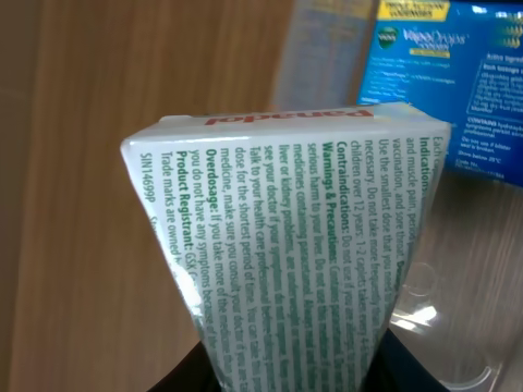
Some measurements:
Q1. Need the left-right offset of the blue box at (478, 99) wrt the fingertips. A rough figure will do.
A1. Right by 0.08 m

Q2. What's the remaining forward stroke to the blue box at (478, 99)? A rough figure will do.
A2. Approximately 0.09 m

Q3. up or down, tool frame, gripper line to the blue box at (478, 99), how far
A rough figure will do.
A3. Up by 0.04 m

